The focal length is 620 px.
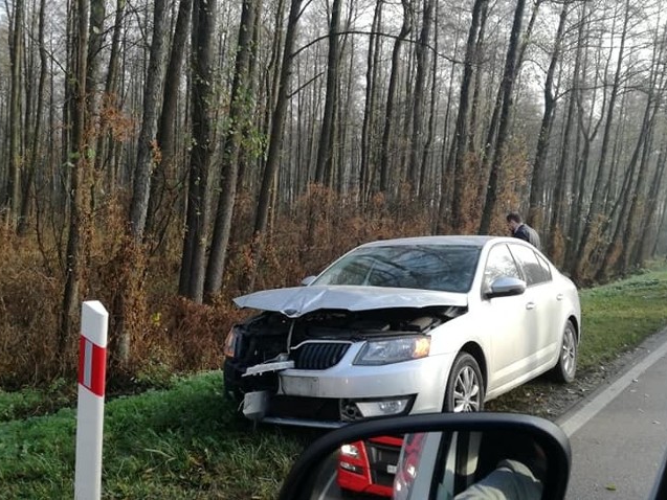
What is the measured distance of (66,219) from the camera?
30.5 ft

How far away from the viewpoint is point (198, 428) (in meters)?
5.08

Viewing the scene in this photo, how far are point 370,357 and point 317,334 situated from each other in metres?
0.50

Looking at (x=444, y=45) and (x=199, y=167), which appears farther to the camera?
(x=444, y=45)

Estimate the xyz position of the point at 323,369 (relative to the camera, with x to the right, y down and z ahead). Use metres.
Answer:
(-0.08, 0.89, 4.58)

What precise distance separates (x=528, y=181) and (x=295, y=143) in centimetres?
1766

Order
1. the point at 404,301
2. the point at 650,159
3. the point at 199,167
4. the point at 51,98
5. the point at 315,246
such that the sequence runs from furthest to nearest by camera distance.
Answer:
the point at 650,159
the point at 51,98
the point at 315,246
the point at 199,167
the point at 404,301

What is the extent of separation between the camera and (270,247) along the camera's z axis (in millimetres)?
14322

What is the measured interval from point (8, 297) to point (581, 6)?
21.6 m

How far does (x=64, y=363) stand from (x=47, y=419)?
105 inches

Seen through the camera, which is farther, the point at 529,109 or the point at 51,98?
the point at 529,109

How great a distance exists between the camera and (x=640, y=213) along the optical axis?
4115 centimetres

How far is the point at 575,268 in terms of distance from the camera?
2908 cm

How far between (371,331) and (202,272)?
20.8 ft

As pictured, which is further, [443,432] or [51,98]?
[51,98]

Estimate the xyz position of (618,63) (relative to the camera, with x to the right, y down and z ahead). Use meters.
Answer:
(13.62, -8.94, 29.37)

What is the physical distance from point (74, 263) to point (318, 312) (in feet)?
15.1

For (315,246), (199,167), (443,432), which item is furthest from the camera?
(315,246)

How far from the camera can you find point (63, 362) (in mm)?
8550

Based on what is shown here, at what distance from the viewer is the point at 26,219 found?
35.4 ft

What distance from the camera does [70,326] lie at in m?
8.49

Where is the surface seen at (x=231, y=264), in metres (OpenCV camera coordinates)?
(-2.13, 0.30, 13.00)

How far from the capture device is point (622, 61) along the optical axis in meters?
29.2
